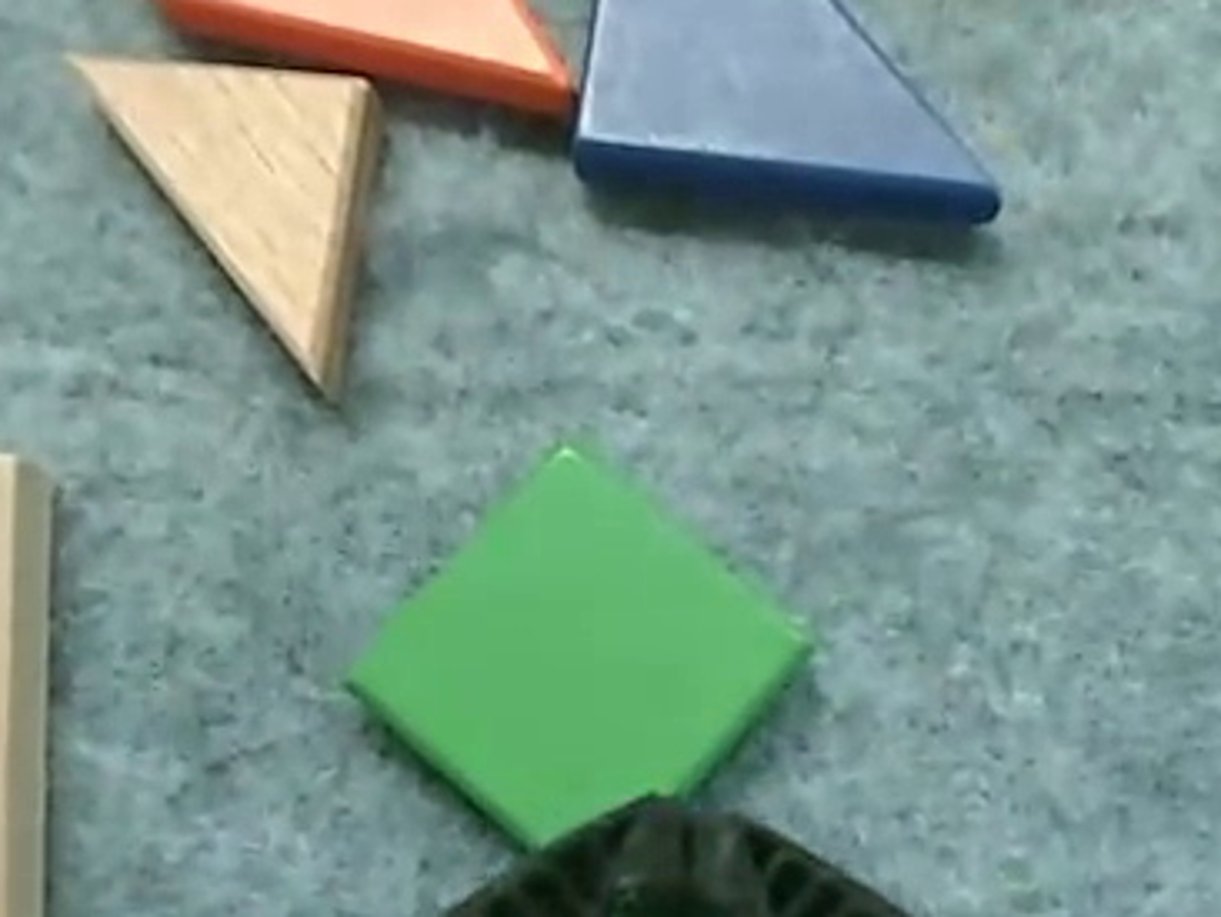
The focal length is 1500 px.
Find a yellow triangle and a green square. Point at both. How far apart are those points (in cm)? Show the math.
Yellow triangle: pixel (261, 155), depth ≈ 16.6 cm
Green square: pixel (588, 658), depth ≈ 15.7 cm
Gap across the image ≈ 6.6 cm
Depth gap = 16.6 - 15.7 = 0.9 cm
Total distance = √(gap across the image² + depth gap²) = √(6.6² + 0.9²) = 6.7 cm
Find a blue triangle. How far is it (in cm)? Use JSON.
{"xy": [735, 81], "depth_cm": 16.8}
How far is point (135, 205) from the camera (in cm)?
17.4
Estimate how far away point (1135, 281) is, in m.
0.176
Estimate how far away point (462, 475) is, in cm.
17.0
